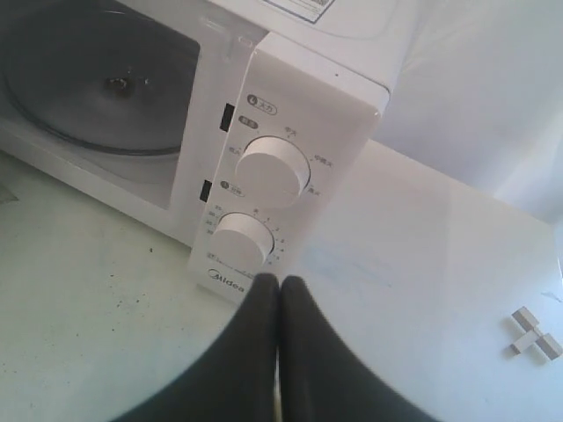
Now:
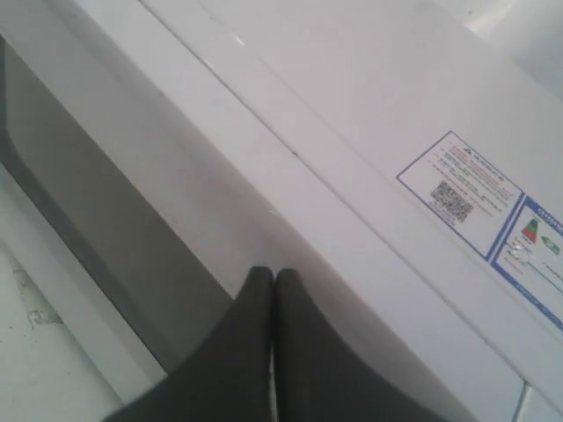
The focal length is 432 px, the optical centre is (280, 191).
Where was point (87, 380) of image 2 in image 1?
[50, 235]
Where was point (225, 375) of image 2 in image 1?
on the gripper
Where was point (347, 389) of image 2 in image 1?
on the gripper
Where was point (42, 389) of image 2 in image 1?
[17, 247]
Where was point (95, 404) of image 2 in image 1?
[62, 247]
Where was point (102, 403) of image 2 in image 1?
[68, 245]
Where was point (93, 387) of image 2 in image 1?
[57, 238]
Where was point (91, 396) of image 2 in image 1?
[57, 243]
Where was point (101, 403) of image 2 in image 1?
[67, 246]
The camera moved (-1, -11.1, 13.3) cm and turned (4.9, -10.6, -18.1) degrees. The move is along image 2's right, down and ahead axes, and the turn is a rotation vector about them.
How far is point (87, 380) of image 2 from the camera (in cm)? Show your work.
Match in image 1: (50, 235)
Lens distortion: small
With the camera's turn undone = (50, 235) rotated by (-4.9, 10.6, 18.1) degrees = (135, 211)
Shift in y = 211 - 380 = -169 px
Pixels from centre = 211 - 191 = 20 px
Depth = (focal length * move down - pixels from centre * move ahead) / shift = (432 * (-11.1) - 20 * 13.3) / (-169) = (-4795.2 - 266) / (-169) = -5061.2 / (-169) = 29.9 cm
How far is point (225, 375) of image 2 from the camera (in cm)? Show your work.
Match in image 1: it moves with the camera, so can't triangulate
Depth: about 7.0 cm
